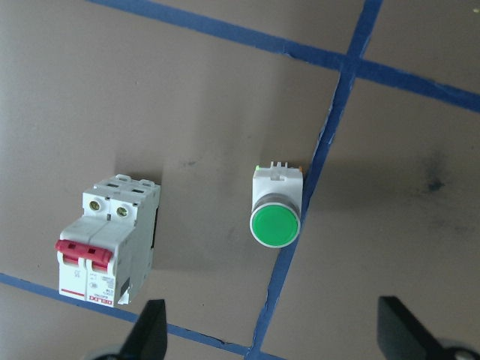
1. Turned a quarter turn clockwise, would the button seen at <277, 211> sit above the circuit breaker in the picture?
No
2. If the image were flipped left-to-right, on which side of the button seen at <277, 211> would the circuit breaker be, left or right?
Right
